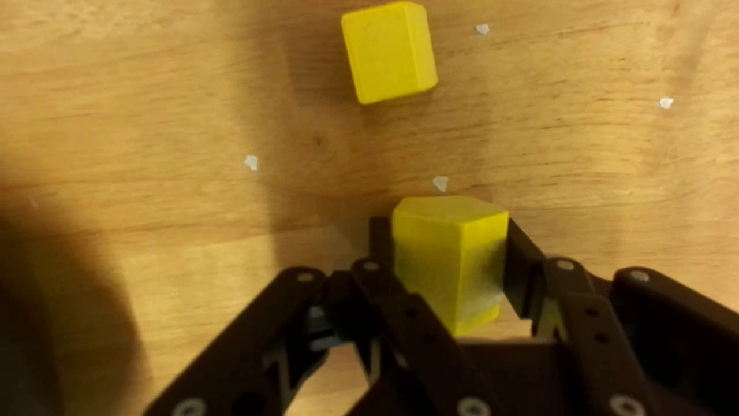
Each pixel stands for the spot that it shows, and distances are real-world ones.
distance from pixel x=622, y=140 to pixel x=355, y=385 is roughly 15.2 cm
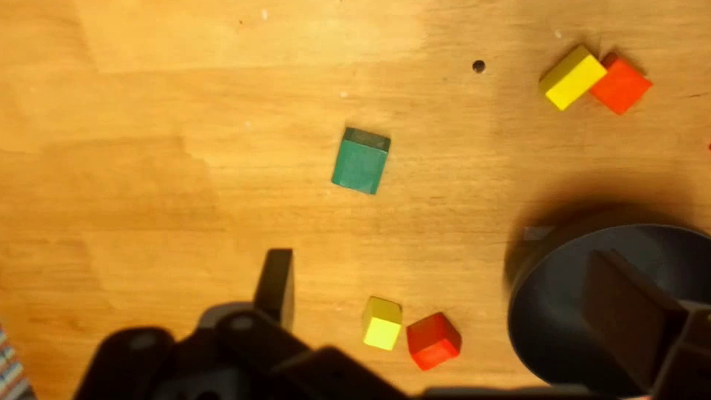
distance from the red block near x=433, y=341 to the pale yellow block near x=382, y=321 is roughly 5.1 cm
